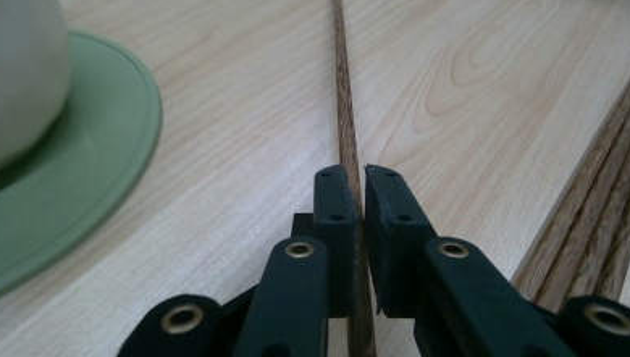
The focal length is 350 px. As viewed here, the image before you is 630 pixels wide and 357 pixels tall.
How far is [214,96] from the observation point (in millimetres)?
173

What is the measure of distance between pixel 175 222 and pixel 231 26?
130 millimetres

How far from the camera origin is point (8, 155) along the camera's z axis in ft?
0.407

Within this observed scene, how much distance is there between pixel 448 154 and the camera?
6.23 inches

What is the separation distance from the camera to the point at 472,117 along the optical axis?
173 millimetres

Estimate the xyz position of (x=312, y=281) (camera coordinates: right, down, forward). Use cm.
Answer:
(0.0, 1.8, 6.2)

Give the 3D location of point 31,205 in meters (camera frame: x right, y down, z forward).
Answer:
(-0.104, 0.010, 0.129)

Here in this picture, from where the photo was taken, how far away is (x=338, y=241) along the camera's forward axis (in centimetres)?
7.7

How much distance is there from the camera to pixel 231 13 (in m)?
0.216

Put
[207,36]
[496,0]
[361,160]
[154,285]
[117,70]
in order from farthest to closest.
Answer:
[496,0], [207,36], [117,70], [361,160], [154,285]

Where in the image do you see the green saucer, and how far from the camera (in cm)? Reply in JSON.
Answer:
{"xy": [83, 183], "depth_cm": 13.6}

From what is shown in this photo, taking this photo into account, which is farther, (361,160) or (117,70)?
(117,70)

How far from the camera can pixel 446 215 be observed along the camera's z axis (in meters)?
0.140

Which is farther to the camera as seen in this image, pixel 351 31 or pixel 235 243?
pixel 351 31

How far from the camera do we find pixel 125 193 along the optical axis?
0.136 metres

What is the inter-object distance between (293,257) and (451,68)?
0.168 meters

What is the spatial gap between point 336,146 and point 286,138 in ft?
0.075
